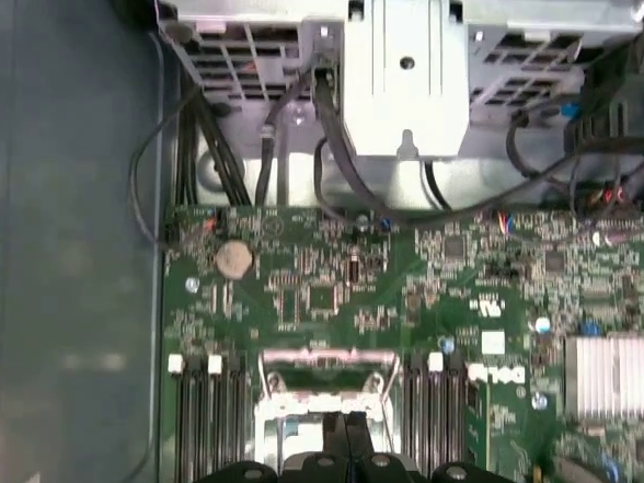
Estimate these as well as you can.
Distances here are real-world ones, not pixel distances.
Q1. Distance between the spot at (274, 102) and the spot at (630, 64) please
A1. 17.4 centimeters

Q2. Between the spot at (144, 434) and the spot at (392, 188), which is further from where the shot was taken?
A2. the spot at (392, 188)

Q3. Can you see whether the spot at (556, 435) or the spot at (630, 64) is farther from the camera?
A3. the spot at (556, 435)

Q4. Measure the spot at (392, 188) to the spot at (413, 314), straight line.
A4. 7.5 centimeters

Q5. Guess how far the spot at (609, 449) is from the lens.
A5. 24.2 centimeters

